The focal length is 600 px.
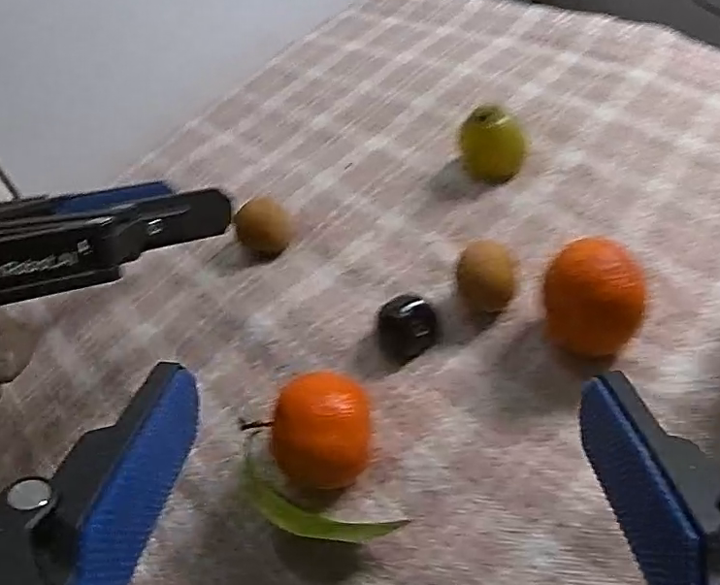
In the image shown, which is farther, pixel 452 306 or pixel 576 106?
pixel 576 106

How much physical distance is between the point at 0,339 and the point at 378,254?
16.0 centimetres

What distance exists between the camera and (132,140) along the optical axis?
1.330 feet

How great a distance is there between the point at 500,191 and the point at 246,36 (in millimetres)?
268

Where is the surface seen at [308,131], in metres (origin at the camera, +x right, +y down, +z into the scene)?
(-0.031, -0.094, 0.342)

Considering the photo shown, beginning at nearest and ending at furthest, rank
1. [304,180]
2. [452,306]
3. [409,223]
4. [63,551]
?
[63,551] < [452,306] < [409,223] < [304,180]

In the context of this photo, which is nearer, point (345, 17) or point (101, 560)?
point (101, 560)

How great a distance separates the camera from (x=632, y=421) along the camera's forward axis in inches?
3.58

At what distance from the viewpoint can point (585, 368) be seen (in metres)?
0.20

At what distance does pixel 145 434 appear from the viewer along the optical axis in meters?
0.09

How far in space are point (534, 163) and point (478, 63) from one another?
10.3 cm

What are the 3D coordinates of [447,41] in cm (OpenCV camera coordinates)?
(5.7, -16.3, 36.4)

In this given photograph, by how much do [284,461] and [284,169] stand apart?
0.19 metres

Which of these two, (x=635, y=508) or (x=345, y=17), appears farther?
(x=345, y=17)

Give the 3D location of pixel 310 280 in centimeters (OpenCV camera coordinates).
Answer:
(-2.2, -0.5, 26.3)

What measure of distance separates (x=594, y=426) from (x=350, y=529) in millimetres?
92

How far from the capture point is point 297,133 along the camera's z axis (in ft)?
1.13

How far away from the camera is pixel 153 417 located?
98mm

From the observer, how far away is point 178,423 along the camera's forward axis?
10.7 cm

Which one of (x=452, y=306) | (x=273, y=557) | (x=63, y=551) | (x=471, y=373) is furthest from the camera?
(x=452, y=306)

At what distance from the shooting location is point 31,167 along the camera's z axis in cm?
36.4

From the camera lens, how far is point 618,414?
0.09 m

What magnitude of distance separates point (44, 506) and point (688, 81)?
0.33m
